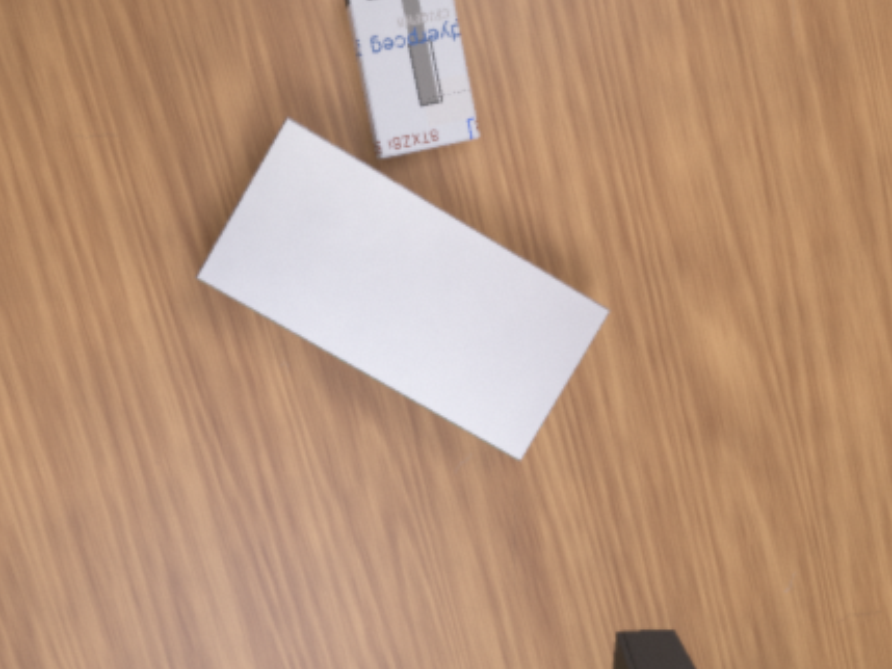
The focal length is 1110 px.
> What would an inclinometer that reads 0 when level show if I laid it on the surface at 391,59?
around 0 degrees
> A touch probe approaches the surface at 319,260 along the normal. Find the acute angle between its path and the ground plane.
around 90 degrees
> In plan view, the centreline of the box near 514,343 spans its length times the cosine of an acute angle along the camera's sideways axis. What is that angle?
around 31 degrees
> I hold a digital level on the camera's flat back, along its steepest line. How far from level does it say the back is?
around 12 degrees
